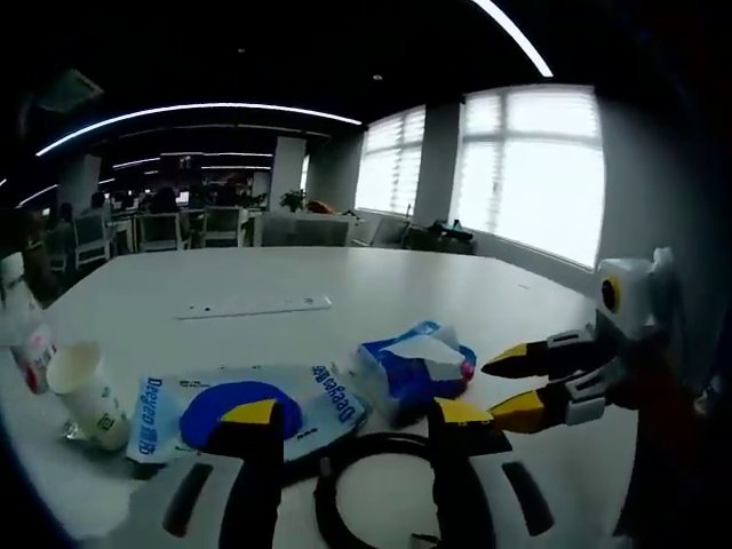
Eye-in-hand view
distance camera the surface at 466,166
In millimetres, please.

Approximately 2156 mm.

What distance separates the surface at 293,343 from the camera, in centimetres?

It's about 32.9 cm away.

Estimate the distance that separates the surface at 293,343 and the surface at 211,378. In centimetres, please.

It's about 14.3 cm.

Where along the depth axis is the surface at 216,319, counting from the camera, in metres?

The camera is 0.345 m from the surface at 216,319.

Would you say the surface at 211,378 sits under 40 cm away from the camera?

Yes.

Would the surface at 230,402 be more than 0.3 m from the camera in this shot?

No.

